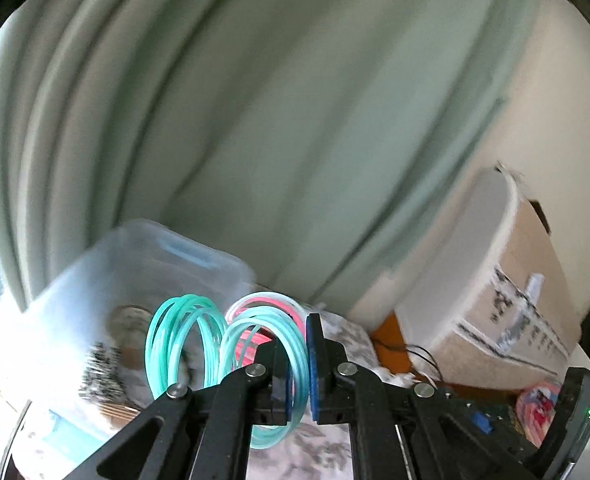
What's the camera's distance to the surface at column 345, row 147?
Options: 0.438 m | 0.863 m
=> 0.438 m
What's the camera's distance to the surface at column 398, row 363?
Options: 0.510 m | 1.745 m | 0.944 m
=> 0.510 m
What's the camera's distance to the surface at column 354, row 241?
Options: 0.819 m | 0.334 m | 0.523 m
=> 0.523 m
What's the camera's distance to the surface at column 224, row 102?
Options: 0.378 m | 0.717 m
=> 0.378 m
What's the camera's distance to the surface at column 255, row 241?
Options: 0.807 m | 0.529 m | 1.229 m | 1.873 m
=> 0.529 m
